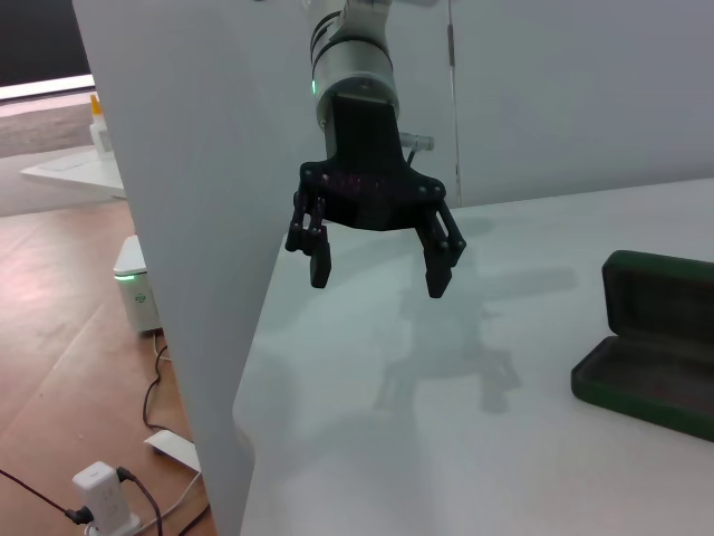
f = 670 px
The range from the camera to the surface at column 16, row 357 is 210.5 cm.
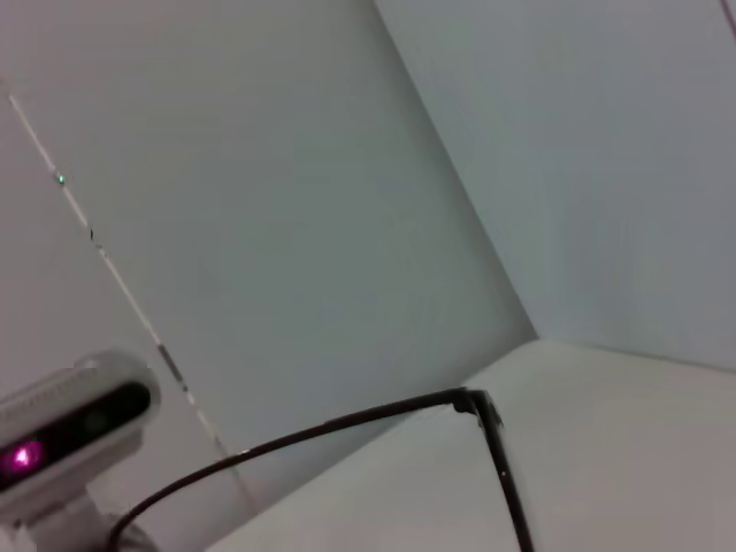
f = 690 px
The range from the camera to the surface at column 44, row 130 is 66.0 cm.
